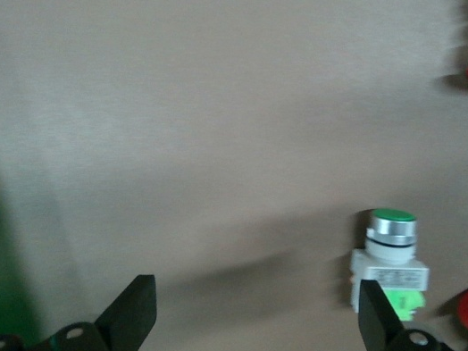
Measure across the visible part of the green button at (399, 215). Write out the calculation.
Physical size ≈ 2.2 cm
Opposite edges: (373, 212), (414, 217)
Size in the image = √((414 - 373)² + (217 - 212)²) = 41 px
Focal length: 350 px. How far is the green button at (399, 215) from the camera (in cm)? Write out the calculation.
Depth = focal length · physical size / size in the image = 350 · 2.2 / 41 = 18.8 cm
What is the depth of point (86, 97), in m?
0.199
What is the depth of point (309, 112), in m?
0.207
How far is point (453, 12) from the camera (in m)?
0.204
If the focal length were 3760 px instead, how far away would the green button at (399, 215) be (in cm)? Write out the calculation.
Depth = focal length · physical size / size in the image = 3760 · 2.2 / 41 = 201.8 cm
